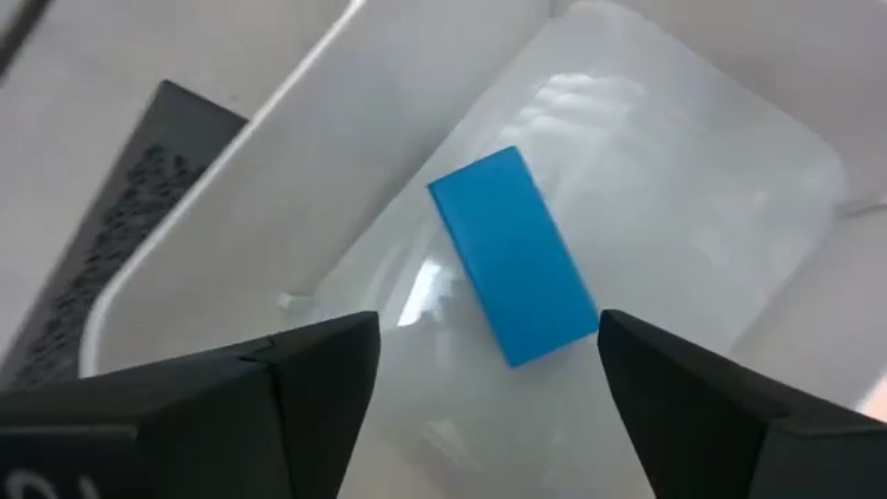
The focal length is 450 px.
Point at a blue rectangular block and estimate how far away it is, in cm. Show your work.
Location: (537, 304)
Opposite edges: (472, 163), (557, 347)
Apparent size = √((557 - 472)² + (347 - 163)²) = 203 px
Physical size ≈ 5.9 cm
Distance = focal length · physical size / apparent size = 450 · 5.9 / 203 = 13.1 cm
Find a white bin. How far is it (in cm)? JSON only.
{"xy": [358, 117], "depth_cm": 11.4}
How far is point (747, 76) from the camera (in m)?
0.160
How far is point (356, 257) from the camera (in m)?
0.166
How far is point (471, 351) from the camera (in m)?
0.159
